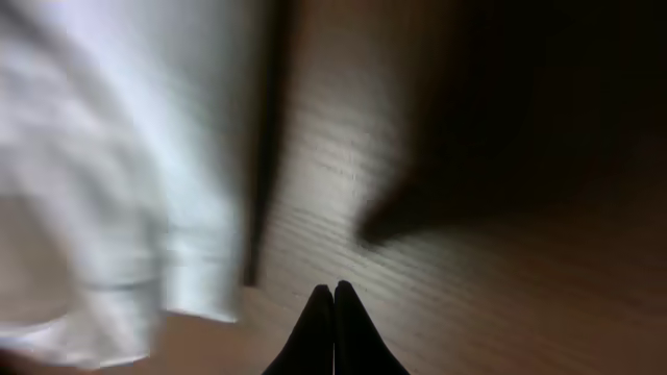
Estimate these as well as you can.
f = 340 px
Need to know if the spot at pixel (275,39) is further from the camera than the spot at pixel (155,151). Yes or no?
no
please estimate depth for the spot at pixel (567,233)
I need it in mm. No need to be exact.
85
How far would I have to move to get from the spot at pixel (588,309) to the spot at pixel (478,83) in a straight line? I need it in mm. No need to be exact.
69
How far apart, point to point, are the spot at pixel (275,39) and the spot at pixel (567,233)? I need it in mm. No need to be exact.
90
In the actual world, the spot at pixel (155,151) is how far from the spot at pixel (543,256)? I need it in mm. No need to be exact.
124
